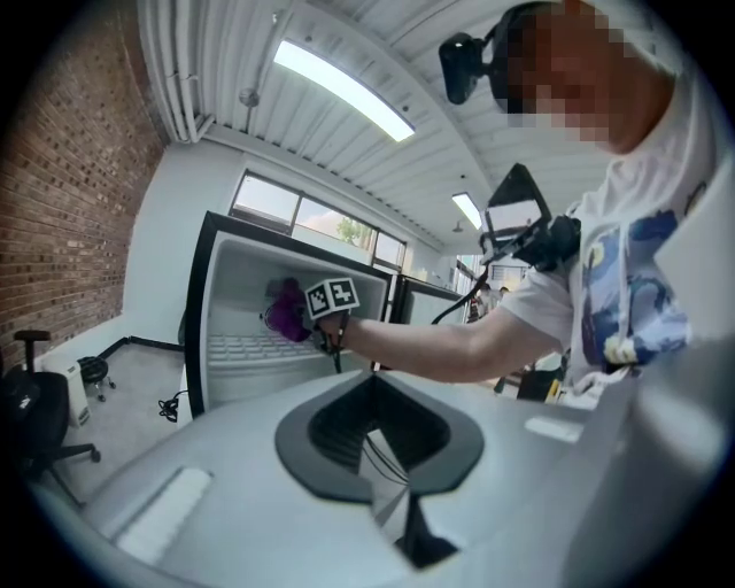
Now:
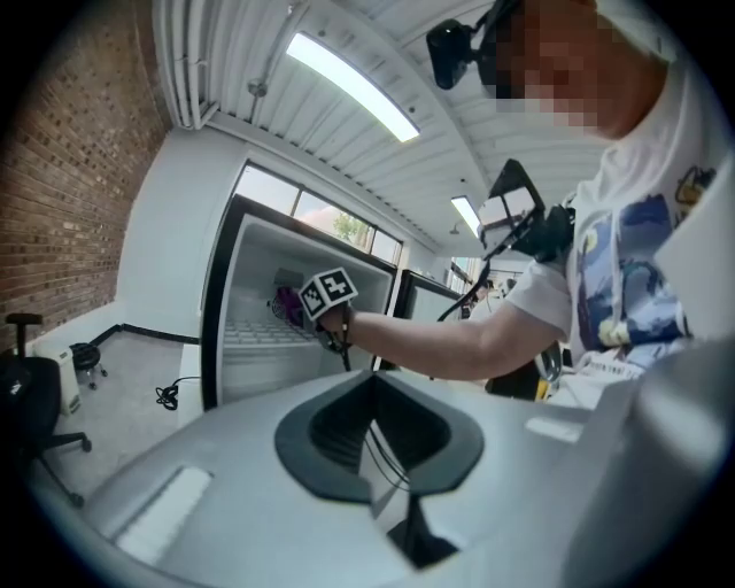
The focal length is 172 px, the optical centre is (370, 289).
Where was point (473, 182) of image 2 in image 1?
[473, 177]
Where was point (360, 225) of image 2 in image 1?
[362, 228]
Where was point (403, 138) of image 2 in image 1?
[399, 138]
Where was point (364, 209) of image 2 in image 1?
[366, 212]
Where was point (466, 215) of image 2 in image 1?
[469, 212]
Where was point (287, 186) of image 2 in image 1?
[287, 193]
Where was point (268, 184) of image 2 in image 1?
[267, 193]
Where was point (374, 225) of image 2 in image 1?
[377, 228]
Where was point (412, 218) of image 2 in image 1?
[415, 218]
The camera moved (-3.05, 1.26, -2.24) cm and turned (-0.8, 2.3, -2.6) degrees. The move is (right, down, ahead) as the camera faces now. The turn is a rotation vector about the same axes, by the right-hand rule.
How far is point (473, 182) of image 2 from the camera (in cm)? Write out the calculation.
Match in image 1: (473, 177)
Lens distortion: too large to triangulate
Depth by eye: about 177.8 cm
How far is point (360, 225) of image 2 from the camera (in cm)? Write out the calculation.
Match in image 1: (362, 228)
Lens distortion: small
Without the rotation = (362, 228) rotated by (0.8, -2.3, 2.6) degrees = (358, 225)
Disparity in x = 358 - 360 = -2 px, too small to triangulate
Depth by eye: about 323.4 cm
